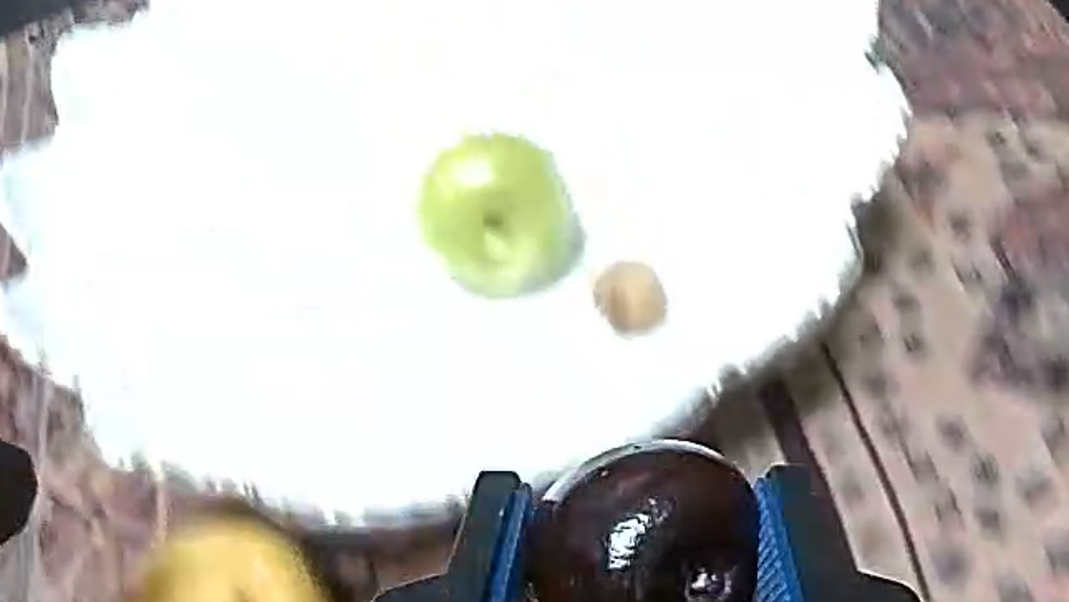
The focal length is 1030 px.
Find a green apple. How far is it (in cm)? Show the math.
Location: (501, 221)
Endpoints: (459, 143), (533, 290)
Span in the image = √((533 − 459)² + (290 − 143)²) = 165 px
Actual span ≈ 4.8 cm
Distance = focal length × actual span / span in the image = 1030 × 4.8 / 165 = 30.0 cm
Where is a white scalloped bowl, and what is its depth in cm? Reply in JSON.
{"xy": [252, 319], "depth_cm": 31.2}
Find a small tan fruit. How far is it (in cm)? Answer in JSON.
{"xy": [628, 289], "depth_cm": 28.8}
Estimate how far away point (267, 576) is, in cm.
21.0
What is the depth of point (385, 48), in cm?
38.4
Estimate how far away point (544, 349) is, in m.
0.30
